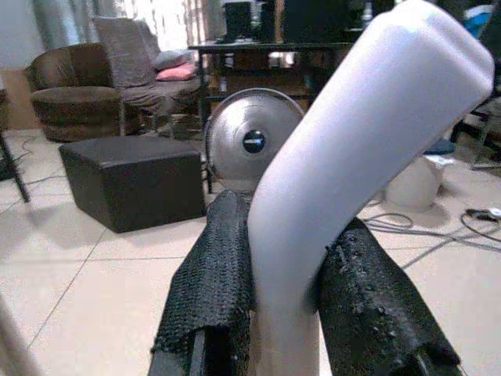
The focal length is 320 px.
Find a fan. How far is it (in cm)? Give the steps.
Location: (251, 124)
Opposite edges: (216, 177), (274, 90)
Apparent size = sqrt((274 - 216)**2 + (177 - 90)**2) = 105 px
Actual size ~ 40.3 cm
Distance from the camera = focal length * actual size / apparent size = 320 * 40.3 / 105 = 122.8 cm
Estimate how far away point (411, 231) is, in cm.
115.5
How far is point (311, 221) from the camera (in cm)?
6.8
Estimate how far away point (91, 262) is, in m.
1.01
